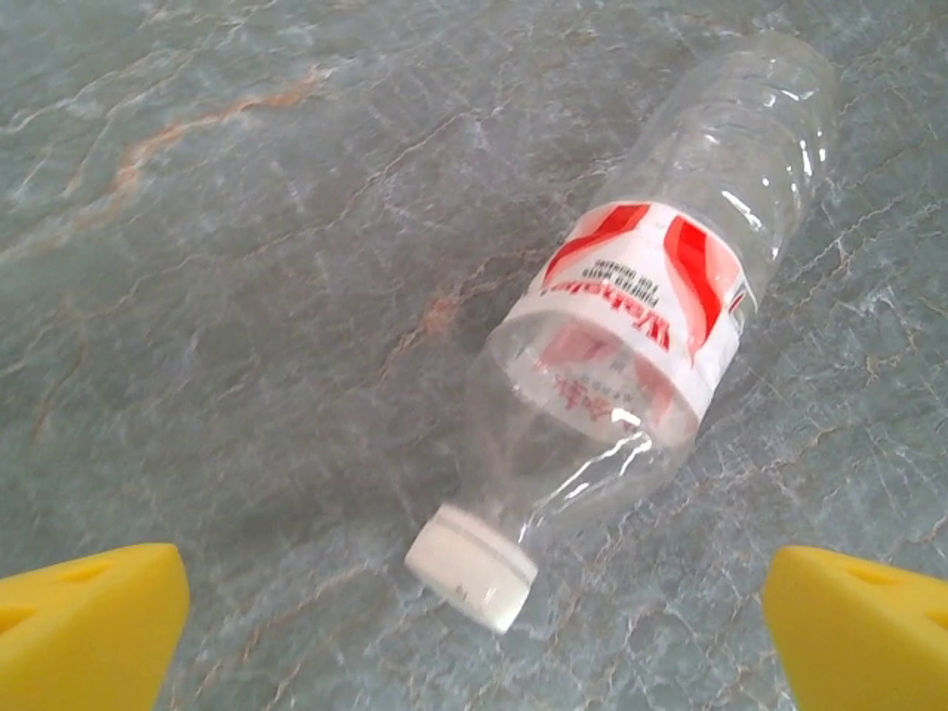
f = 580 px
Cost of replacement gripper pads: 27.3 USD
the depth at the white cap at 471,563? 139 mm
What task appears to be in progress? The gripper appears to be approaching an object lying on the surface, possibly in order to pick it up.
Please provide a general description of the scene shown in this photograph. A clear plastic bottle with a white cap and a red and white label lies on its side on a grey-green, marble-patterned surface. Two yellow gripper fingers are visible at the lower left and lower right edges of the view.
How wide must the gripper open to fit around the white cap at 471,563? 21 mm
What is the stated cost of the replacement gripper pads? The stated cost of the replacement gripper pads is 27.3 USD.
